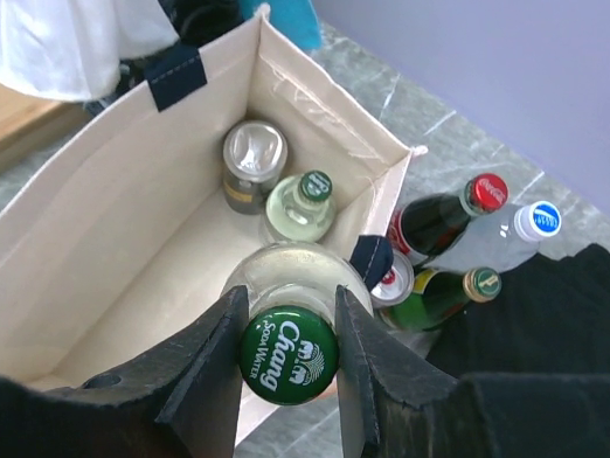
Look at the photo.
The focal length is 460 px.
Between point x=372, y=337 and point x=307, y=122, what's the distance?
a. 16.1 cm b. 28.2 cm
b. 28.2 cm
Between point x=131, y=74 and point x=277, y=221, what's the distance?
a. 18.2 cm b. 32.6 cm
a. 18.2 cm
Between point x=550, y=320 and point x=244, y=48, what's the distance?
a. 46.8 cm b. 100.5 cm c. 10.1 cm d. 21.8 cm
a. 46.8 cm
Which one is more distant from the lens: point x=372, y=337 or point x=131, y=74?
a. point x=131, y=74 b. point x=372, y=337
a. point x=131, y=74
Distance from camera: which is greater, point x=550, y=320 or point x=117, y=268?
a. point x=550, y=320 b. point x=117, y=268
a. point x=550, y=320
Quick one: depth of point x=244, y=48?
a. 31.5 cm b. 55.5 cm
a. 31.5 cm
